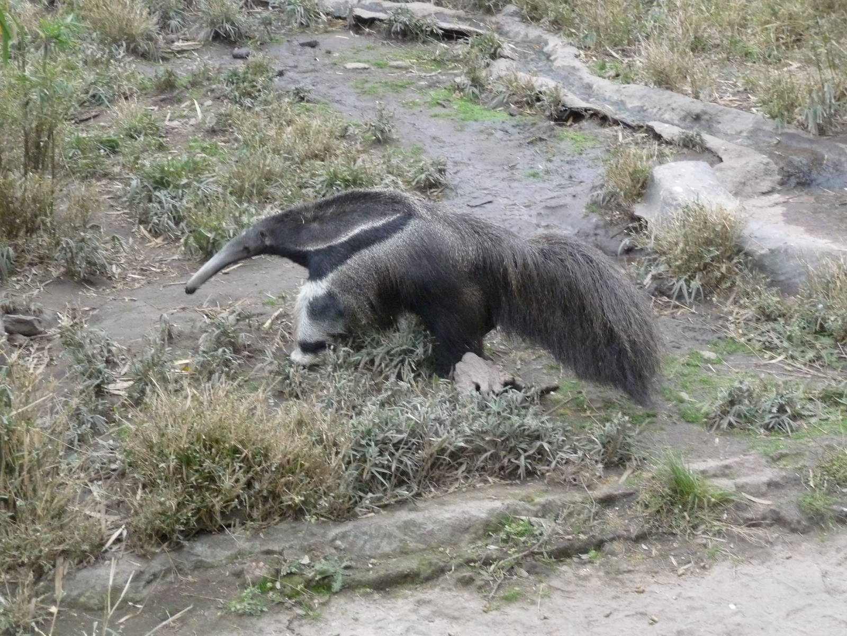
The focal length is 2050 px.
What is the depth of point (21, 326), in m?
7.31
